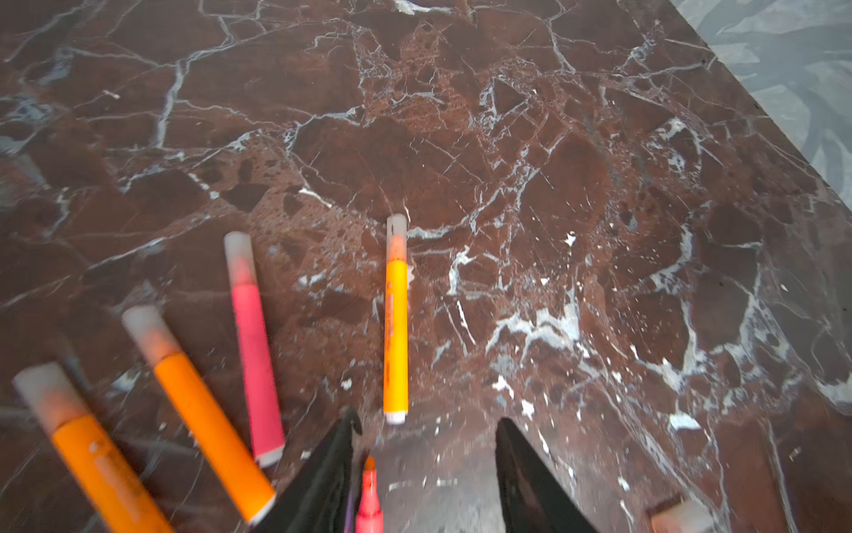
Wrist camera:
1. Considering only up and down in the image, which one takes the gripper toward the orange pen seen at (x=250, y=489)?
Down
2. To drag the red-pink pen seen at (x=258, y=382) across to the orange pen seen at (x=250, y=489), does it go up or down in the image?
Down
3. In the image, to move the translucent pen cap seen at (x=146, y=326) to the orange pen seen at (x=250, y=489), is the direction down or up?
Down
